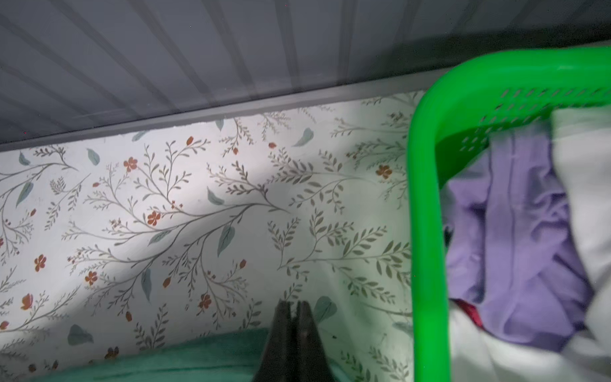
The surface at (101,226) lies at roughly 254 mm from the camera.
The surface at (244,179) has a depth from the camera of 250 mm.
The estimated depth of the surface at (368,328) from the camera is 209 mm.
From the viewpoint of this photo, the surface at (51,97) is 253 mm away.
The range from the camera to the surface at (508,229) is 145 mm.
